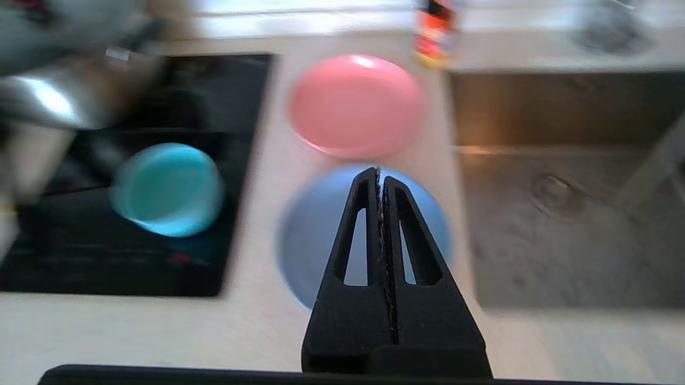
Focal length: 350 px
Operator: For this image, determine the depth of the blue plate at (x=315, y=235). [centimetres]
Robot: approx. 42.2 cm
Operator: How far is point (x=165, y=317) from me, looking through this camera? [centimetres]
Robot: approx. 40.4 cm
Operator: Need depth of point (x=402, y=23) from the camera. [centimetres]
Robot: approx. 64.1 cm
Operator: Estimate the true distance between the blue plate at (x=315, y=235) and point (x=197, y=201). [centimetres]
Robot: approx. 14.9 cm
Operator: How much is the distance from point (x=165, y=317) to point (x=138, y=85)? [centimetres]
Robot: approx. 38.0 cm
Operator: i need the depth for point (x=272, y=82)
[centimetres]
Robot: approx. 60.2 cm
